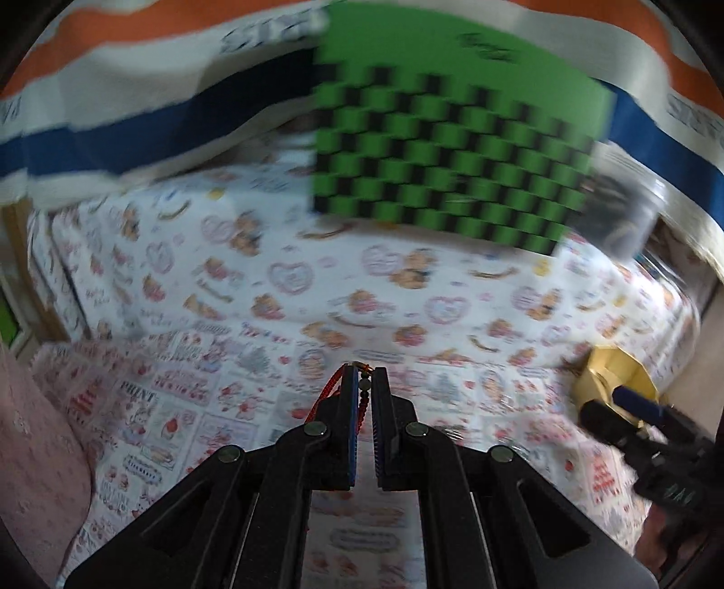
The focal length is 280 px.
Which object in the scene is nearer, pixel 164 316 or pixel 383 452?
pixel 383 452

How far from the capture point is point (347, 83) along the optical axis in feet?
0.35

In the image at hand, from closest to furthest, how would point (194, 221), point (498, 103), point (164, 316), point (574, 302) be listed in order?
point (498, 103)
point (194, 221)
point (574, 302)
point (164, 316)

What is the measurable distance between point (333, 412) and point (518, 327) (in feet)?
0.70

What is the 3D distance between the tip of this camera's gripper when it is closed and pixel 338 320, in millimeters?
113

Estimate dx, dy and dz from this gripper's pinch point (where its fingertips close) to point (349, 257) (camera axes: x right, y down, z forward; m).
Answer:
(-0.008, -0.067, 0.070)

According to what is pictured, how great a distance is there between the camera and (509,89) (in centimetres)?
9.7

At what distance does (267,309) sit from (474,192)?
191 mm

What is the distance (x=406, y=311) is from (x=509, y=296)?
9.0 cm

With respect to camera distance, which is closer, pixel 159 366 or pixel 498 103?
pixel 498 103

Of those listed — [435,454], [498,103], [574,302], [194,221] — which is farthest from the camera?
[574,302]

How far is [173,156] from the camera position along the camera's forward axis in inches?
7.31

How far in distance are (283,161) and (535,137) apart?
0.749 feet

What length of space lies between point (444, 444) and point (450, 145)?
13.7cm

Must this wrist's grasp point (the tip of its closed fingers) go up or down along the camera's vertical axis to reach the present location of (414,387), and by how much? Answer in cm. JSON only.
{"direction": "down", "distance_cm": 4.0}

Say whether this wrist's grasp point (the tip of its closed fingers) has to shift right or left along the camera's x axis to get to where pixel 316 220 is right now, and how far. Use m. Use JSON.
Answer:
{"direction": "left", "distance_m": 0.030}

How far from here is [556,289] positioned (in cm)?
20.0

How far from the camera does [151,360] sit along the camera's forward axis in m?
0.22

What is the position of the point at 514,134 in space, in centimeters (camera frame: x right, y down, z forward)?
(8.4, -9.1, 11.4)

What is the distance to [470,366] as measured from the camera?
10.10 inches

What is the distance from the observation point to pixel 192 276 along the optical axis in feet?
0.72

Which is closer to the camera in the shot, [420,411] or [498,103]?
[498,103]

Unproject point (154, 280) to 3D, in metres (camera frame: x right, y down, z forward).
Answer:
(-0.202, -0.022, 0.219)

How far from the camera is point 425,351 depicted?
26.1cm

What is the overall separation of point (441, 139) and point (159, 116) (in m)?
0.21

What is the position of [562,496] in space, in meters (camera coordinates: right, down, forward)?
(0.049, 0.047, 0.042)

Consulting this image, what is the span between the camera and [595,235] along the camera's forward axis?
0.20 metres
